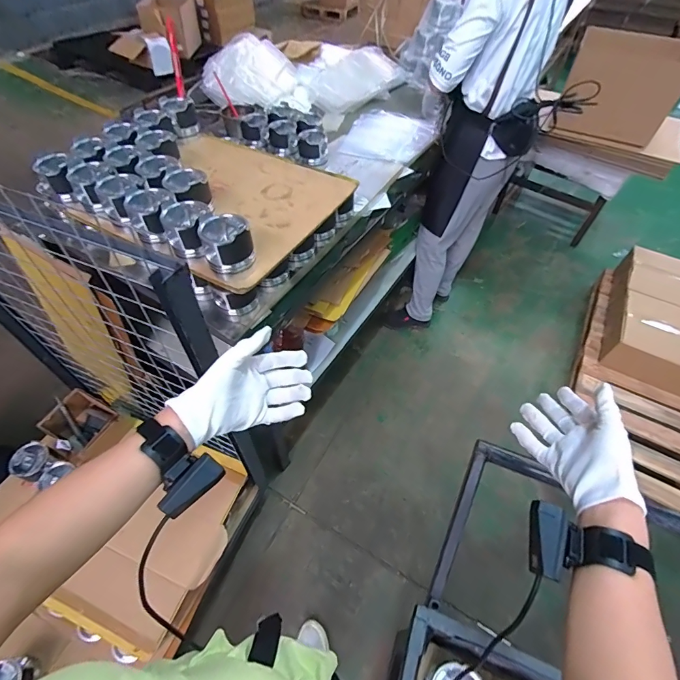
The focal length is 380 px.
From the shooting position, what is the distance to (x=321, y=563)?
1279 mm

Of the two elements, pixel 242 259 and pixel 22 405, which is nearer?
pixel 242 259

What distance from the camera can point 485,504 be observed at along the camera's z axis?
4.051 feet

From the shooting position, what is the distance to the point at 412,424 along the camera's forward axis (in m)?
1.594

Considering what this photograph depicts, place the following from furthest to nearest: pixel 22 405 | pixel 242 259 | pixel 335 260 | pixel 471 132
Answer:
pixel 22 405
pixel 471 132
pixel 335 260
pixel 242 259

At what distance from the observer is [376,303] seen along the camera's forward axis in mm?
1505

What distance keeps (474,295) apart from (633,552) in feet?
5.988

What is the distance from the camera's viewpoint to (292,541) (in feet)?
4.319

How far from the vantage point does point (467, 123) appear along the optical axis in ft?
4.177

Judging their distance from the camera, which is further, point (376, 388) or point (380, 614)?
point (376, 388)

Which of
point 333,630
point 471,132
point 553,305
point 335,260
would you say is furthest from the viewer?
point 553,305

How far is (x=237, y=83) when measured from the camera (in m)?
1.532

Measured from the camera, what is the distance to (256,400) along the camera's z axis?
493mm

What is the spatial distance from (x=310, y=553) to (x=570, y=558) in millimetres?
1100

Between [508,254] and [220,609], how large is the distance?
2199 mm

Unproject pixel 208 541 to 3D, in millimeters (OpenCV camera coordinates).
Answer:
(-351, 539, 1016)

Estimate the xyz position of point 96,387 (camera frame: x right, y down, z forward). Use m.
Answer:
(-0.799, 0.155, 1.241)

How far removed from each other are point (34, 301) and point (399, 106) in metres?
1.690

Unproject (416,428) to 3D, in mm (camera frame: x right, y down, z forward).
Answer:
(316, 367, 1582)

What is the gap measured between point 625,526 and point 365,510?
1.133 metres

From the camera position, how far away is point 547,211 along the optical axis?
238.9 cm

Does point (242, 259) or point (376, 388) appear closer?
point (242, 259)

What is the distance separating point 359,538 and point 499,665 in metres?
0.738
